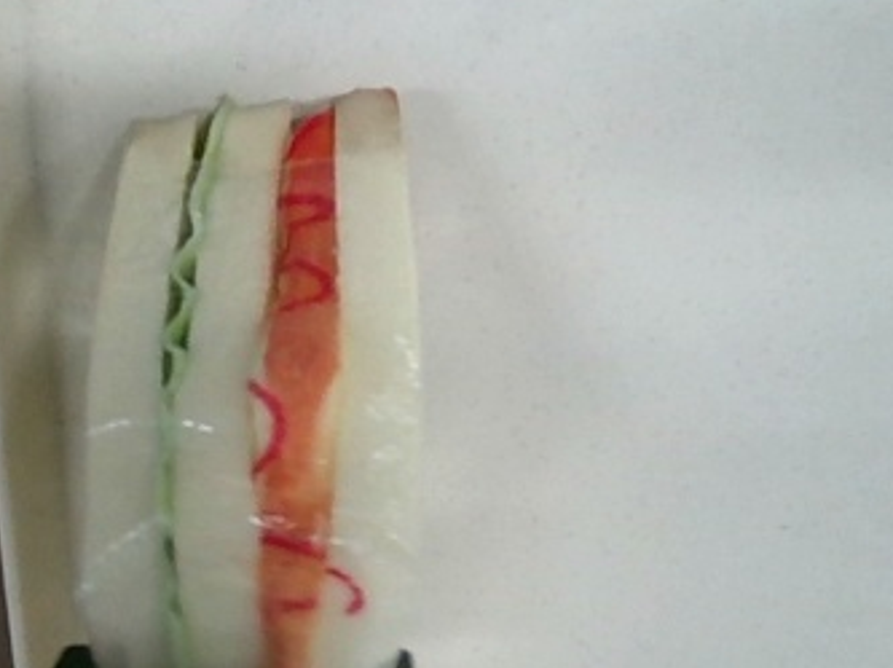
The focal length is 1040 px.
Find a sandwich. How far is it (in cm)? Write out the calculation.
Location: (242, 406)
Edge pixels: (81, 543), (414, 543)
Apparent size = 414 - 81 = 333 px
Physical size ~ 4.3 cm
Distance = focal length * physical size / apparent size = 1040 * 4.3 / 333 = 13.4 cm
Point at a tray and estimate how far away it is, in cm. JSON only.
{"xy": [744, 194], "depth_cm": 20.1}
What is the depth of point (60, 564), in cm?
21.5
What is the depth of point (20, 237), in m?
0.191
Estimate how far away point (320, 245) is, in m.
0.147
